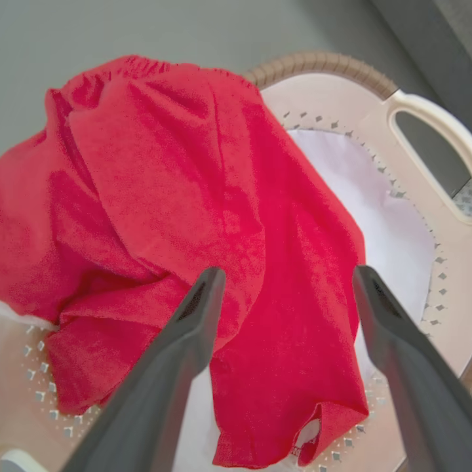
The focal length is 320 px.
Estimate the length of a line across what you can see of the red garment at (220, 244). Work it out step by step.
Real size ~ 18.8 cm
Endpoints: (52, 369), (316, 174)
Apparent size = sqrt((316 - 52)**2 + (369 - 174)**2) = 328 px
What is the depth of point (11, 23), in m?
0.28
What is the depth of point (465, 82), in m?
0.30
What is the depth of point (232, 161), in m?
0.15
